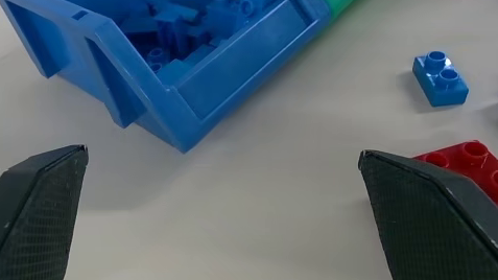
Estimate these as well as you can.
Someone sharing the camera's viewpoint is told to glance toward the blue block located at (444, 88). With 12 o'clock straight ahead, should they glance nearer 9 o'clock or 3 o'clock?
3 o'clock
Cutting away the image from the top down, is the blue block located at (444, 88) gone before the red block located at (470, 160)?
yes
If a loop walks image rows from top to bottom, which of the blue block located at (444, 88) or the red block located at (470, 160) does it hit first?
the blue block
